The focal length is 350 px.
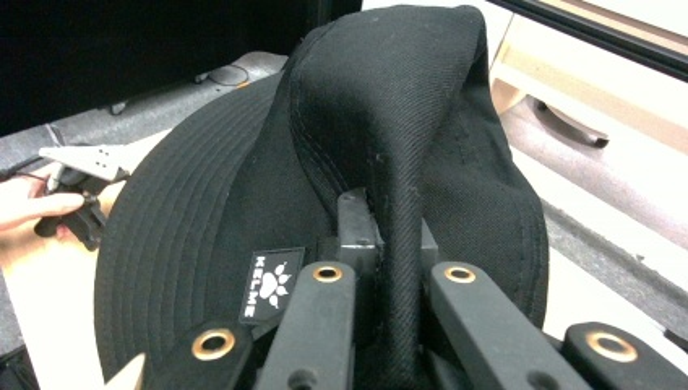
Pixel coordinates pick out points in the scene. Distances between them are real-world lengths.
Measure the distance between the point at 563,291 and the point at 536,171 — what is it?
48.78 inches

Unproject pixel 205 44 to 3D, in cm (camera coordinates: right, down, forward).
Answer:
(-62.4, -67.7, 158.6)

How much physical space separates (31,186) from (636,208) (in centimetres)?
194.9

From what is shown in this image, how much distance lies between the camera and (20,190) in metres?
0.394

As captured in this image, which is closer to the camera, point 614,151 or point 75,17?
point 75,17

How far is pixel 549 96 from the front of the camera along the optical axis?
1.373 meters

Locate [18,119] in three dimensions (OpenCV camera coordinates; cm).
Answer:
(-117.8, -27.3, 127.2)

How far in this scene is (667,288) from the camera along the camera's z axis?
1.247 metres

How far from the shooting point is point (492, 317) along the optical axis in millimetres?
60

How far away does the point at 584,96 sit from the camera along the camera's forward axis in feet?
4.196

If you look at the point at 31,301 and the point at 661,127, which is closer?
the point at 31,301

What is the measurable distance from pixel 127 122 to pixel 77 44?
379mm

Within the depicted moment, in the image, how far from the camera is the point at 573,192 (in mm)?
1522

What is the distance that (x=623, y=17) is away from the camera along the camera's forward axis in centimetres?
104.6

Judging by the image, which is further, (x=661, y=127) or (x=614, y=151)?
(x=614, y=151)

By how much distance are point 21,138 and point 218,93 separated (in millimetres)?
813

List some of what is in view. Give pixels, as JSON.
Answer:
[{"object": "small white-on-black label", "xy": [273, 285]}]

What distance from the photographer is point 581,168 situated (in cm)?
163.9
